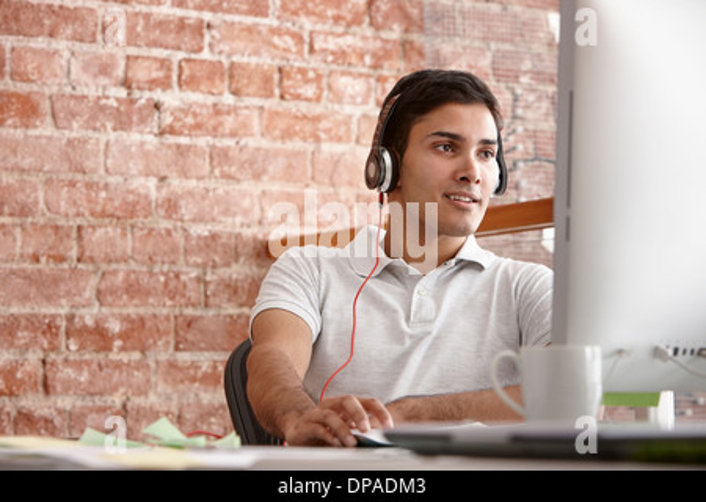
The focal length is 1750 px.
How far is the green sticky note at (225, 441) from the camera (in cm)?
175.7
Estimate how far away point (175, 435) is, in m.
1.796
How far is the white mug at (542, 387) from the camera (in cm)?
188.4
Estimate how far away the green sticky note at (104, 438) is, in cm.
180.7
